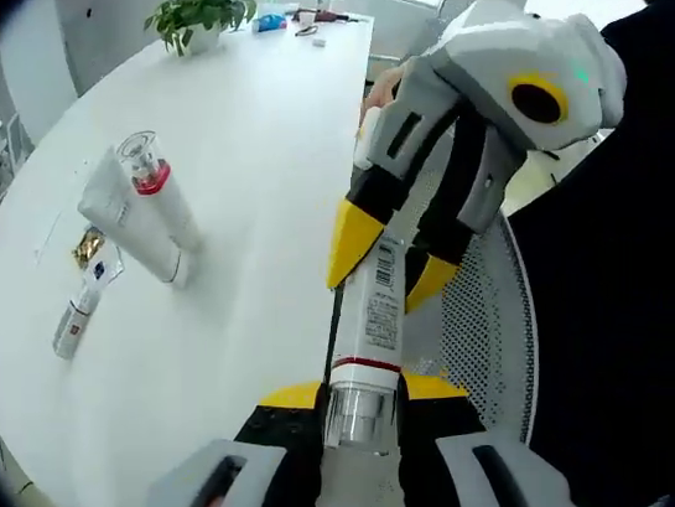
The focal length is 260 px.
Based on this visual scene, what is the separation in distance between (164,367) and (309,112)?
0.497 m

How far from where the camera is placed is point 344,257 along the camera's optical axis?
0.445 feet

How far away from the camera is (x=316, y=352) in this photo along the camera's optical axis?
270 mm

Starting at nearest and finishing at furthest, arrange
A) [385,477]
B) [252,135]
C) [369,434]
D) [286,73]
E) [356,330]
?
[369,434] < [356,330] < [385,477] < [252,135] < [286,73]

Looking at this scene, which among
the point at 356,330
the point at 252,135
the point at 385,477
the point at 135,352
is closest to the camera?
the point at 356,330

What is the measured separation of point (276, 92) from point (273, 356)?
534mm

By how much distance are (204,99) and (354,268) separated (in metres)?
0.583

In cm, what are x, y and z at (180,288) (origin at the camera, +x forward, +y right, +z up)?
(27.8, -19.3, -4.2)

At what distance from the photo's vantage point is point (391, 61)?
3.793ft

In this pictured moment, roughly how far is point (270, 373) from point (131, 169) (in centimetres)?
24.2

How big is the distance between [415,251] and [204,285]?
249mm

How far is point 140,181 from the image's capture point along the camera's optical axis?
18.2cm

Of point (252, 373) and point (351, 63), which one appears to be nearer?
point (252, 373)

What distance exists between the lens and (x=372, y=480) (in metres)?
0.198

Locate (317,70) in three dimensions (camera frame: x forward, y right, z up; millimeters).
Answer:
(581, -57, 495)

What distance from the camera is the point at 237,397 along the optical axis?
0.234 metres

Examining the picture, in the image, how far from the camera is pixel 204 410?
8.65 inches

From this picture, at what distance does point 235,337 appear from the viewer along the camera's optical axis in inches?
10.43

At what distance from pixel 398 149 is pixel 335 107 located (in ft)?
1.474

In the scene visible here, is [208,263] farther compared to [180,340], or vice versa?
[208,263]

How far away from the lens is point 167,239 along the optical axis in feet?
0.771

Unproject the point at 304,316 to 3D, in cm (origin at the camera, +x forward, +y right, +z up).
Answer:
(28.7, -3.8, -7.1)

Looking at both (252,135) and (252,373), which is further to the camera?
(252,135)
